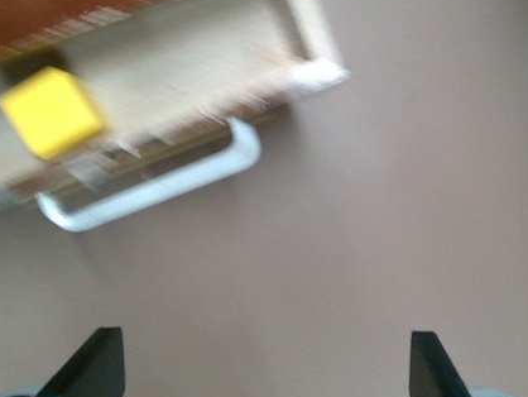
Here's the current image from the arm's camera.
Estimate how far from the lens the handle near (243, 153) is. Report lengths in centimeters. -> Along the camera's viewing axis, the handle near (243, 153) is 49 centimeters out.
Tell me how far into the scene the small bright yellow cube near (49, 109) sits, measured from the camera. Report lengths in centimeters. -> The depth of the small bright yellow cube near (49, 109) is 35 centimeters.
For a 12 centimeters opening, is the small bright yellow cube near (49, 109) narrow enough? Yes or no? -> Yes.
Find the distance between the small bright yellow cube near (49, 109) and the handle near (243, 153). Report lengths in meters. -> The real-world distance between the small bright yellow cube near (49, 109) and the handle near (243, 153) is approximately 0.19 meters.
